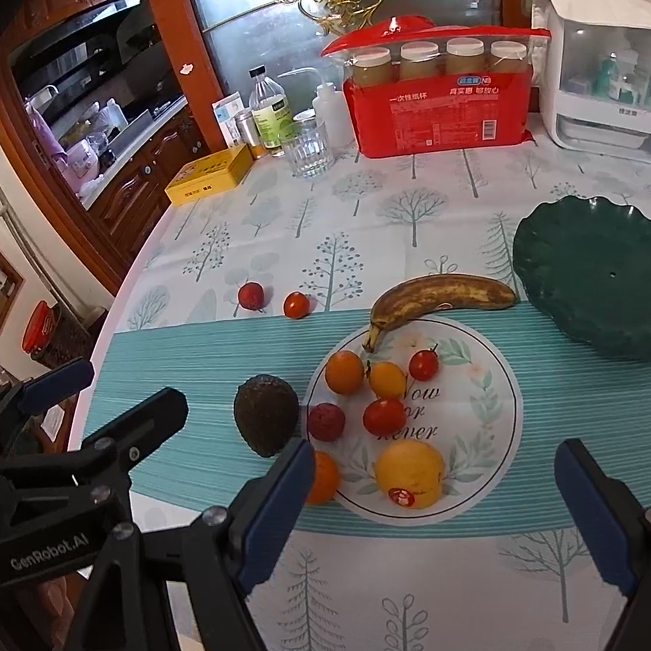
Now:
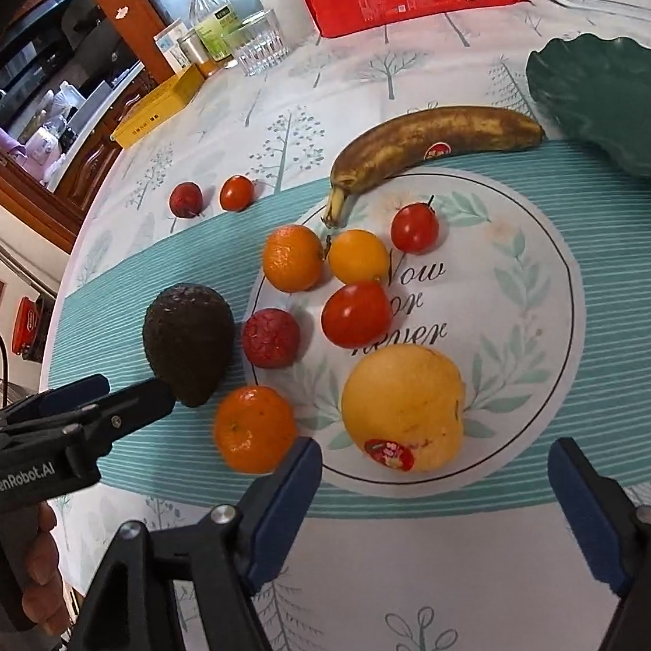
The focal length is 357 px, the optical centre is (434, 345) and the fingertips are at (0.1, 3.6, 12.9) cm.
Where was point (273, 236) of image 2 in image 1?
[333, 356]
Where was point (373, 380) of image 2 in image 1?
[395, 455]
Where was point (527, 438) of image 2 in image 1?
[478, 498]
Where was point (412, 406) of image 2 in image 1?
[416, 472]
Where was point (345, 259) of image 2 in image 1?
[380, 381]
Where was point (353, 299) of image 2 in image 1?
[383, 408]
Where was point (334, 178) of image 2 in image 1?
[373, 318]
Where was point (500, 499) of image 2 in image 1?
[461, 531]
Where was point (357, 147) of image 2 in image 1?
[391, 299]
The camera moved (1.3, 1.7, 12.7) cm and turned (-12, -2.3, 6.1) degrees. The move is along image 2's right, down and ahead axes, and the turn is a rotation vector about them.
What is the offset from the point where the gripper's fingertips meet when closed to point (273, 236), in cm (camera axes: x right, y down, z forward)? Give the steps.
Same point in image 1: (333, 356)
Lens distortion: too large to triangulate
Depth ~ 18.3 cm
Right of the camera ~ -9.3 cm
Down from the camera ~ -6.3 cm
From the fingertips = (right, down, depth) - fingertips = (-9.3, -6.3, 18.3) - (0.1, 3.6, 12.9) = (-9.4, -9.9, 5.4) cm
If I closed now, would that point be between the fingertips? no
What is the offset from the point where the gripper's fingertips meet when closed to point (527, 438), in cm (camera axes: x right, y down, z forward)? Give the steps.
Same point in image 1: (478, 498)
Lens distortion: too large to triangulate
Depth ~ 16.3 cm
Right of the camera ~ 4.4 cm
Down from the camera ~ 4.5 cm
From the fingertips = (right, down, depth) - fingertips = (4.4, 4.5, 16.3) - (0.1, 3.6, 12.9) = (4.3, 0.9, 3.4) cm
If I closed now, would that point be between the fingertips? no
